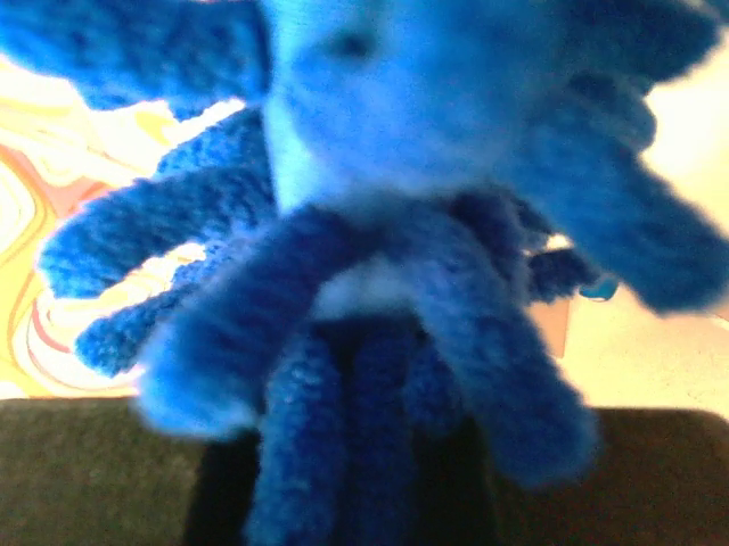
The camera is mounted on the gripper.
d_depth(the spot at pixel x=71, y=191, the spot at pixel x=558, y=304) (inches) = 9.6
farther one between the spot at pixel x=588, y=397 and the spot at pixel x=146, y=112 = spot at pixel x=146, y=112
Euclidean distance the spot at pixel x=558, y=304 to the spot at pixel x=46, y=346 (inches) = 32.0
depth to the spot at pixel x=43, y=371 (inches) = 29.2
distance between the spot at pixel x=43, y=371 and the spot at pixel x=146, y=112 (inches) = 18.6
